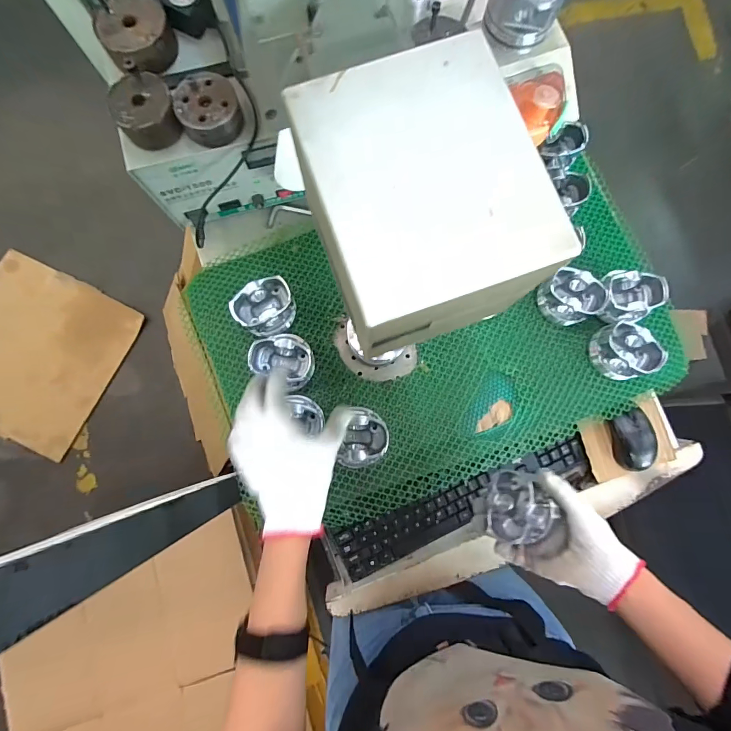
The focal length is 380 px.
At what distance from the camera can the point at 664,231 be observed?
1.54 metres

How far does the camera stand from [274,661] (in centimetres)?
31.5

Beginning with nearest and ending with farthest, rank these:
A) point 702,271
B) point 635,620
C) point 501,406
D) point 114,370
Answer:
point 635,620, point 501,406, point 114,370, point 702,271

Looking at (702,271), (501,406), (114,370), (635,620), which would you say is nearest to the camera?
(635,620)

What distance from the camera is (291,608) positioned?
0.33m

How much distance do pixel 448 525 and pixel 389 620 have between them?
160 millimetres

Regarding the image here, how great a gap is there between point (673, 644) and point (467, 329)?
1.308 ft

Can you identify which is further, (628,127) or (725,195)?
(628,127)

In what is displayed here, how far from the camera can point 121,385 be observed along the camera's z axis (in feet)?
4.35

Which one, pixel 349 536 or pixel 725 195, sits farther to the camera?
pixel 725 195

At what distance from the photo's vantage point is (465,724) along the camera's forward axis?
0.21 meters

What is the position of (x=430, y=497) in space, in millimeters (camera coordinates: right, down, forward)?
(104, 210, 599)

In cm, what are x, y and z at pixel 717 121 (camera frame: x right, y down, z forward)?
(132.1, -91.7, 141.3)

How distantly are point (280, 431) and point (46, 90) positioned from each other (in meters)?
2.24

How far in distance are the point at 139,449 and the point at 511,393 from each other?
1.29m

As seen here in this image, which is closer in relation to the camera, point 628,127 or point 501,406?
point 501,406

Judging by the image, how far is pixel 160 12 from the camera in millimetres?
438

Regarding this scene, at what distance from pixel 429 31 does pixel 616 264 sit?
43.6cm

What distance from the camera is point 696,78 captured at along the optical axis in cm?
138.6

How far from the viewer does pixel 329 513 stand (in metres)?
0.52

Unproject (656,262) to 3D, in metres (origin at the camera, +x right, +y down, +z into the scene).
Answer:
(1.234, -0.438, 1.596)

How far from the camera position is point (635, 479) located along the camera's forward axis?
0.60 meters

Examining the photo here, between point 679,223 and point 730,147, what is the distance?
0.981 feet
